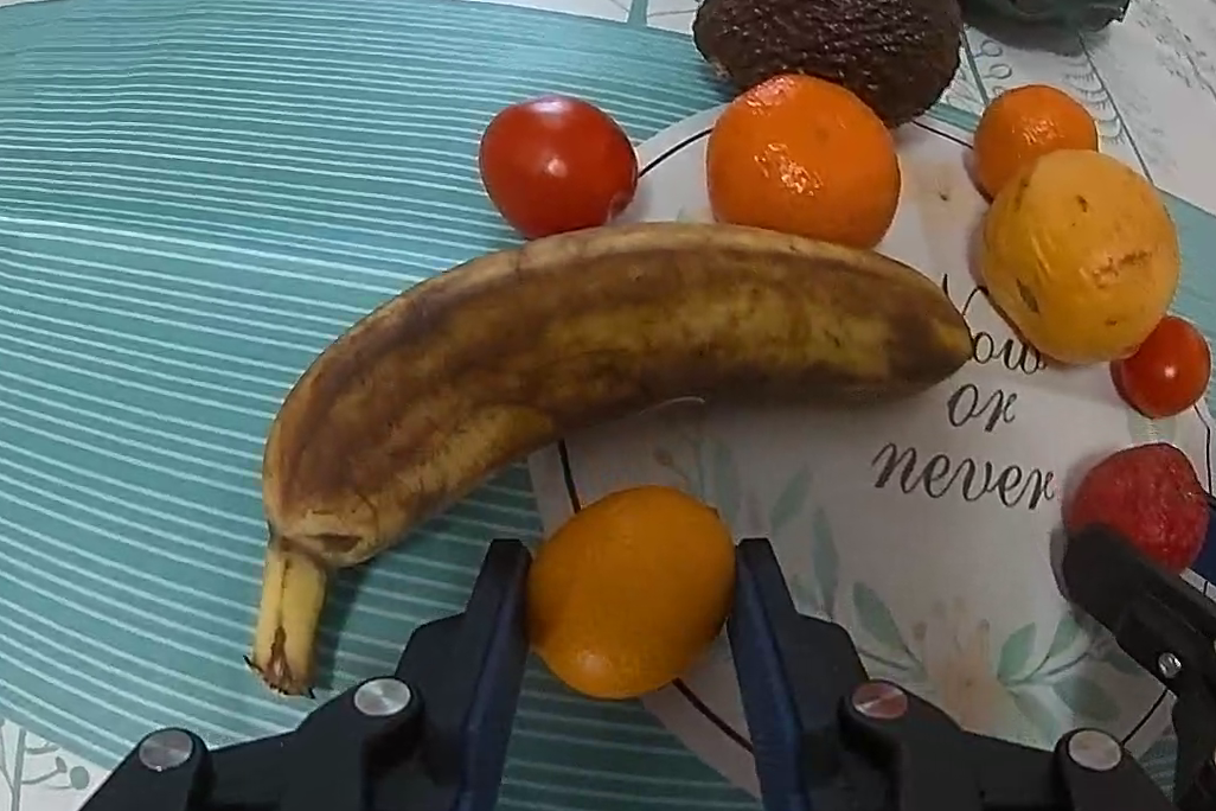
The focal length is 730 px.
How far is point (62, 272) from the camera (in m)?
0.144
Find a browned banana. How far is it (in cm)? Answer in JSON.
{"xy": [587, 358], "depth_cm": 11.9}
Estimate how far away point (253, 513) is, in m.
0.127
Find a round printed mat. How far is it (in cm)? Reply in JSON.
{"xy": [978, 583], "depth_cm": 14.0}
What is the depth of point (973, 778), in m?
0.062
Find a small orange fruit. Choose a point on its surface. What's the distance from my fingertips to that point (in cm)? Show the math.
Where the fingertips would meet: at (616, 568), depth ≈ 13.1 cm
Small orange fruit: at (628, 589), depth ≈ 10.5 cm
Forward = object depth - fingertip depth = 10.5 - 13.1 = -2.6 cm
Right of the fingertips ≈ 0.2 cm
Down from the fingertips ≈ -0.4 cm
Straight-line distance = √(forward² + right² + down²) = √((-2.6)² + 0.2² + (-0.4)²) = 2.6 cm
